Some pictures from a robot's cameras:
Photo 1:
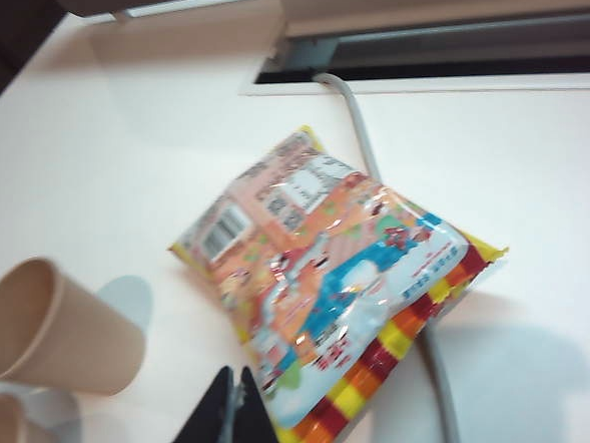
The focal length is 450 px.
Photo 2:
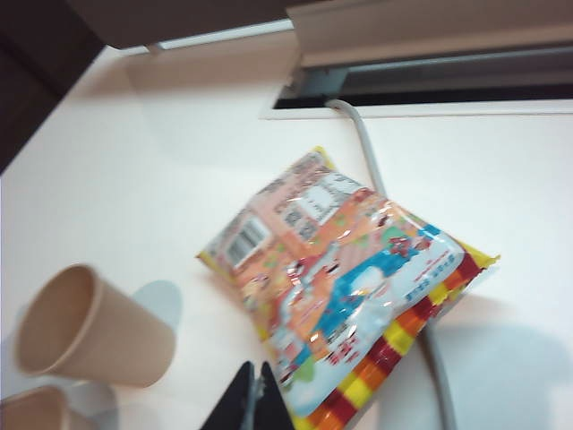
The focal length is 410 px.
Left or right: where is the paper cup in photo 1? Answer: left
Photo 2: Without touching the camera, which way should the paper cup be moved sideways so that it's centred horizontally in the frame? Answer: right
